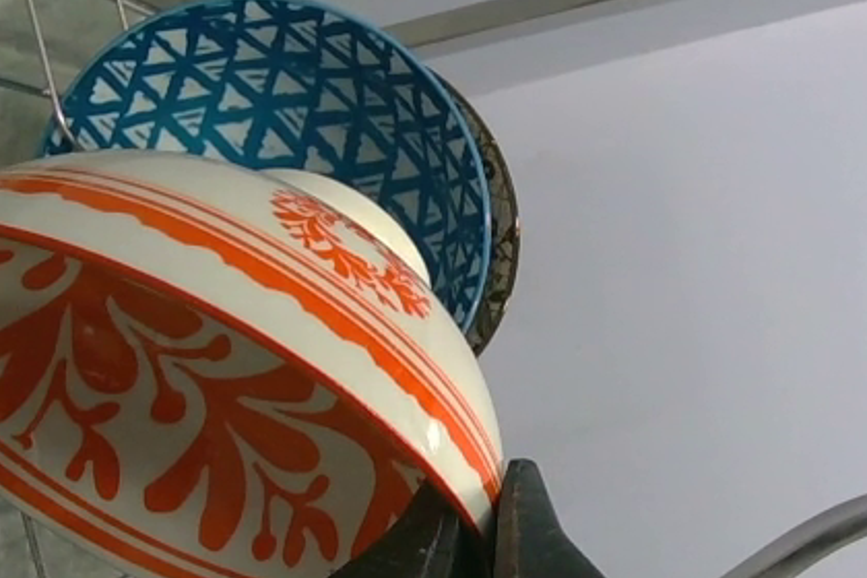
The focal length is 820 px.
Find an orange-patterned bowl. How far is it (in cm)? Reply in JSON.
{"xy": [162, 347], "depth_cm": 16.5}
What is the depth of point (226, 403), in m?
0.169
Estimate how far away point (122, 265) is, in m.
0.098
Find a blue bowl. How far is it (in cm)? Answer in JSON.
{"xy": [254, 79], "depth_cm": 22.3}
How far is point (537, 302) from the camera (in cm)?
68.3
